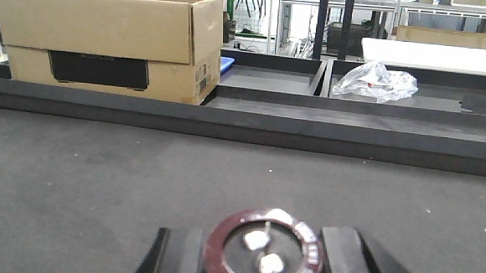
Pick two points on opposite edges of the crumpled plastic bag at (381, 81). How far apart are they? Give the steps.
Actual span ≈ 27.8 cm
Edges: (343, 76), (417, 87)
Apparent span = √((417 - 343)² + (87 - 76)²) = 75 px
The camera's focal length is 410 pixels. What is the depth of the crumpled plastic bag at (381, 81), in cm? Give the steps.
Depth = focal length · actual span / apparent span = 410 · 27.8 / 75 = 152.0 cm
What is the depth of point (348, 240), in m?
0.105
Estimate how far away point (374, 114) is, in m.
1.146
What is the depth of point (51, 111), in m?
1.029
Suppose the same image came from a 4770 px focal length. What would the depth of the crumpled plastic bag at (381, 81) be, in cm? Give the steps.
Depth = focal length · actual span / apparent span = 4770 · 27.8 / 75 = 1768.1 cm
